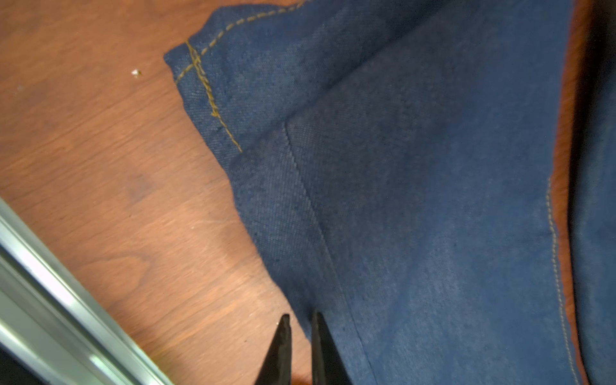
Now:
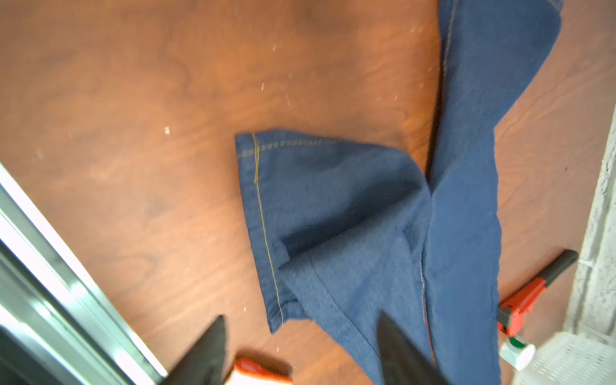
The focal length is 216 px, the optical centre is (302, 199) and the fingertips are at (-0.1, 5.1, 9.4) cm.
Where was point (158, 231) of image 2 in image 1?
[148, 217]
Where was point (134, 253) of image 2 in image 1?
[124, 248]
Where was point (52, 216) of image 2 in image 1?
[20, 206]
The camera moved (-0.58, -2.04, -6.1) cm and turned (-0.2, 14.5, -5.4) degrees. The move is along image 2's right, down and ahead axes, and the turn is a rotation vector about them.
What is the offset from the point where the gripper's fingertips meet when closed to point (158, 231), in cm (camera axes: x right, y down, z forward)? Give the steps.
Match in image 1: (148, 217)
Lens distortion: small
With the camera's turn undone = (148, 217) rotated by (0.2, -14.5, 5.4) degrees = (43, 199)
Disparity in x = 43 − 158 = -115 px
Pixels from centre = 43 − 302 = -259 px
Depth = (focal length × move right − pixels from centre × move ahead) / disparity = (216 × (-0.58) − (-259) × (-6.1)) / (-115) = (-125.28 − 1579.9) / (-115) = -1705.18 / (-115) = 14.8 cm
Right of the camera ≈ -9.8 cm
Down from the camera ≈ 2.0 cm
From the fingertips = (right, down, depth) − fingertips = (-9.8, 2.0, 14.8) − (-0.1, 5.1, 9.4) = (-9.7, -3.1, 5.4) cm
Would the fingertips close on that exact spot? no
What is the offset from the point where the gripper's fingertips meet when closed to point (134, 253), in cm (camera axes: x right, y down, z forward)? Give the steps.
Match in image 1: (124, 248)
Lens distortion: small
With the camera's turn undone = (124, 248) rotated by (0.2, -14.5, 5.4) degrees = (-1, 237)
Disparity in x = -1 − 134 = -135 px
Pixels from centre = -1 − 302 = -303 px
Depth = (focal length × move right − pixels from centre × move ahead) / disparity = (216 × (-0.58) − (-303) × (-6.1)) / (-135) = (-125.28 − 1848.3) / (-135) = -1973.58 / (-135) = 14.6 cm
Right of the camera ≈ -11.3 cm
Down from the camera ≈ 3.4 cm
From the fingertips = (right, down, depth) − fingertips = (-11.3, 3.4, 14.6) − (-0.1, 5.1, 9.4) = (-11.2, -1.7, 5.2) cm
Would the fingertips close on that exact spot? no
